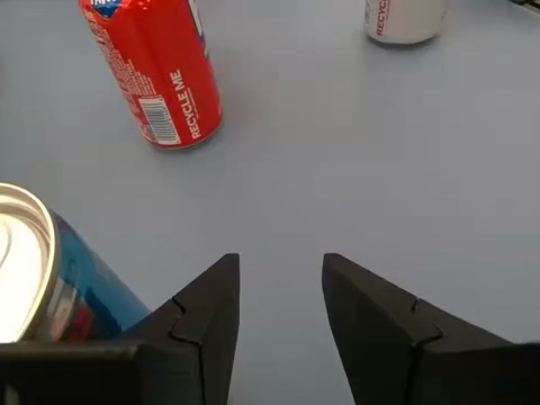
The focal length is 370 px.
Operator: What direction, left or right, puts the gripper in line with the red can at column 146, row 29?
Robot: left
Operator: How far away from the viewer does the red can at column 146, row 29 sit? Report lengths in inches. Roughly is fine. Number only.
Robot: 8
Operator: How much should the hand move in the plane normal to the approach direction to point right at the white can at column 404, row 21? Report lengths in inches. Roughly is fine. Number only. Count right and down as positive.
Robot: (4, -4)
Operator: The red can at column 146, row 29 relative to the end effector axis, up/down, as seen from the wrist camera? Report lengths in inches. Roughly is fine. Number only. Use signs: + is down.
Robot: -3
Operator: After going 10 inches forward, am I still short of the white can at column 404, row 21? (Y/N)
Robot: N
